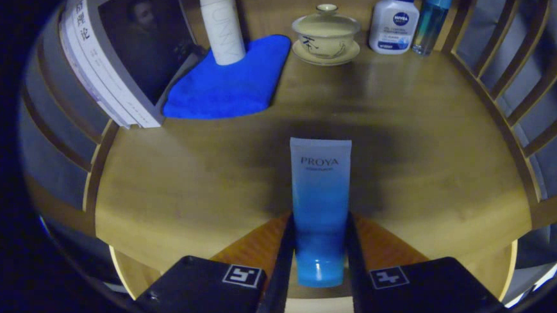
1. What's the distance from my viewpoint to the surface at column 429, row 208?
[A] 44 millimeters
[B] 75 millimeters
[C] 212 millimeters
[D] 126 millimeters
[D] 126 millimeters
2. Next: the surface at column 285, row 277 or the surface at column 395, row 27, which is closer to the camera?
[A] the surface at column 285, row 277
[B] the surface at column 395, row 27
[A] the surface at column 285, row 277
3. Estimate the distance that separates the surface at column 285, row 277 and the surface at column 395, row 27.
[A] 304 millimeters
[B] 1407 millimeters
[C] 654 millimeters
[A] 304 millimeters
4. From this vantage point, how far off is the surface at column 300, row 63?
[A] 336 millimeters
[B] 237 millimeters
[B] 237 millimeters
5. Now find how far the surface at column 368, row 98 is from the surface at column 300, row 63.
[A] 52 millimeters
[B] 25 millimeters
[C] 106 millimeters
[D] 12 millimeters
[C] 106 millimeters
